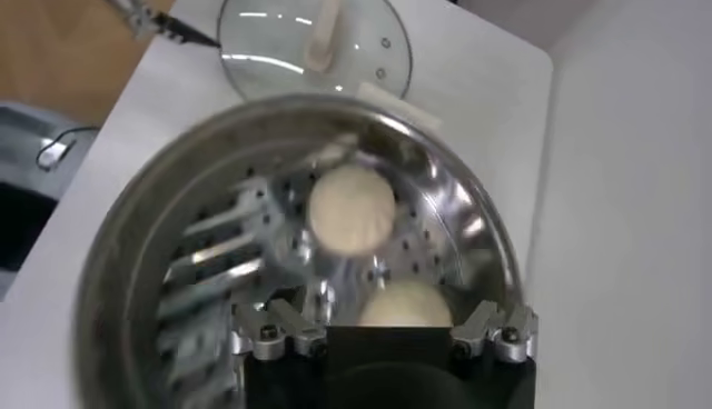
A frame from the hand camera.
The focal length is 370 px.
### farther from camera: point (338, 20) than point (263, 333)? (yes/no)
yes

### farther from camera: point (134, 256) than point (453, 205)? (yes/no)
no

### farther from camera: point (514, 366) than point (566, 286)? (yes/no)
no

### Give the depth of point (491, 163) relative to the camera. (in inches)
22.4 in

